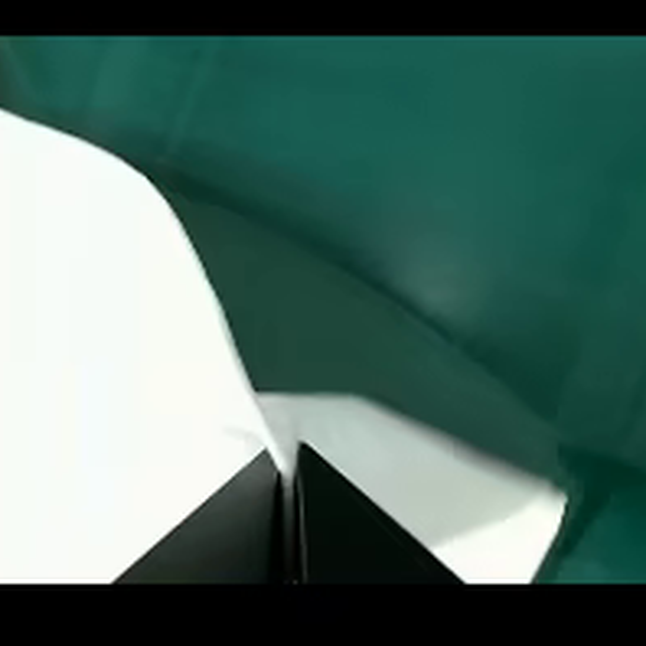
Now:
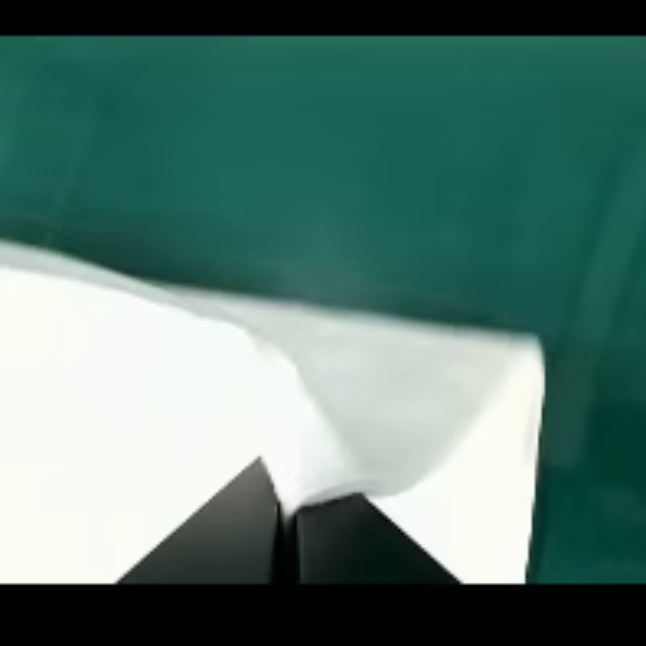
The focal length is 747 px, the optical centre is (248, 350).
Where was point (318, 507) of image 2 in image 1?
on the gripper
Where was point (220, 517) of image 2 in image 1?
on the gripper
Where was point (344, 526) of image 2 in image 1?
on the gripper
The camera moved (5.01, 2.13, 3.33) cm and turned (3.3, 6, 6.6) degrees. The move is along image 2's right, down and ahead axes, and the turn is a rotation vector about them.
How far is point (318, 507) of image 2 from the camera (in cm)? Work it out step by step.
Same point in image 1: it moves with the camera, so can't triangulate
Depth by eye ≈ 13.0 cm
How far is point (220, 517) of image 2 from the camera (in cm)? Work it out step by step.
Same point in image 1: it moves with the camera, so can't triangulate
Depth by eye ≈ 12.7 cm
